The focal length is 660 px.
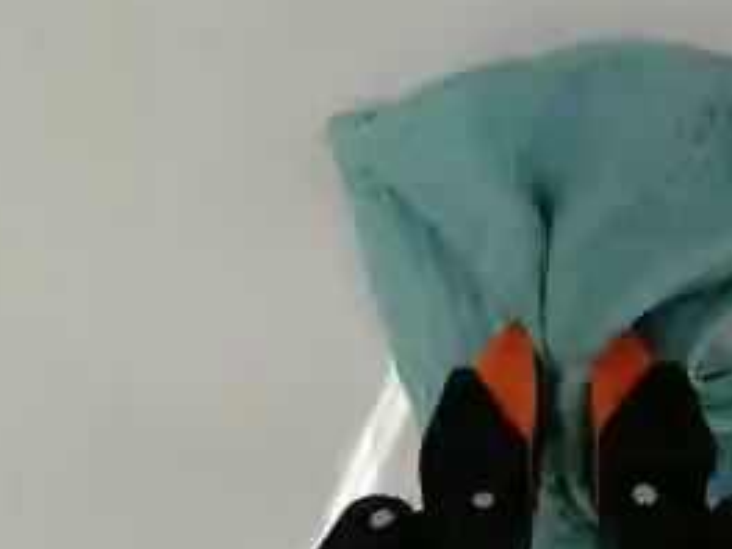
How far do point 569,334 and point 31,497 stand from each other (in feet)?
0.669

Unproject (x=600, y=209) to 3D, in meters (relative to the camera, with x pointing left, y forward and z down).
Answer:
(-0.052, 0.143, -0.015)

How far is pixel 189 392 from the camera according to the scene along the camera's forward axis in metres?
0.243

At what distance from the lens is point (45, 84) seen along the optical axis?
24.7cm

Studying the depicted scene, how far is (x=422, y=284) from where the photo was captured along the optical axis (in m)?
0.180

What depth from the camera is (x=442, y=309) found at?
0.177 meters

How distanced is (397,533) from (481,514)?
16 mm

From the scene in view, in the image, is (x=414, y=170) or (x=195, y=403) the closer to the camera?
(x=414, y=170)

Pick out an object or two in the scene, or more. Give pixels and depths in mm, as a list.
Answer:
- green towel [619, 164]: 146 mm

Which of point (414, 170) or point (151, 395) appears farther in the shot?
point (151, 395)

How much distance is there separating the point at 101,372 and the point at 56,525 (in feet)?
0.179

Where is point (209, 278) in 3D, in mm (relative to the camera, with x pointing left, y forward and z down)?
(48, 237, 0)

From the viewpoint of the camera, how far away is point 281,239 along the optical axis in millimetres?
229

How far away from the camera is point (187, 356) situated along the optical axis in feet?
0.795

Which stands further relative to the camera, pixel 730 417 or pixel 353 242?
pixel 353 242

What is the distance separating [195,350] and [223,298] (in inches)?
0.78

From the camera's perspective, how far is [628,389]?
0.423 ft

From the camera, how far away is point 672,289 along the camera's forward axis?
135 millimetres
